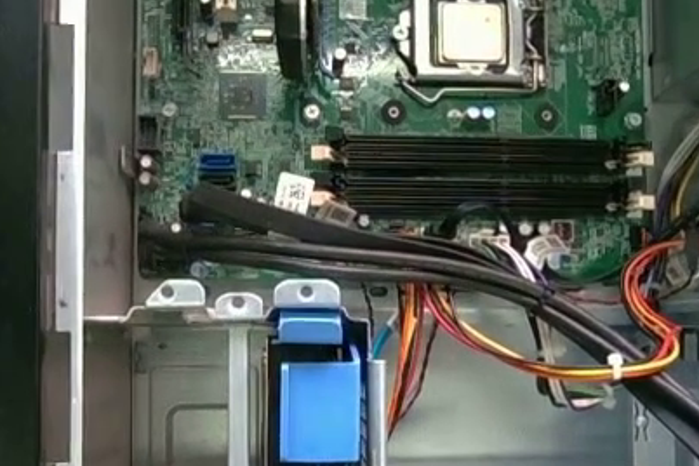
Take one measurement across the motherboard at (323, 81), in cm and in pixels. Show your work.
True span ≈ 24.5 cm
Edge pixels: (139, 81), (644, 81)
Apparent span = 644 - 139 = 505 px
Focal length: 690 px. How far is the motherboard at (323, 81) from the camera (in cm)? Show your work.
Depth = focal length · true span / apparent span = 690 · 24.5 / 505 = 33.5 cm
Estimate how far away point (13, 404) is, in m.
0.160
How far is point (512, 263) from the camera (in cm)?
29.0
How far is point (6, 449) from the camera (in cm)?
15.9
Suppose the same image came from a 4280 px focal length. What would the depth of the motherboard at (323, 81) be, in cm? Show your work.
Depth = focal length · true span / apparent span = 4280 · 24.5 / 505 = 207.6 cm
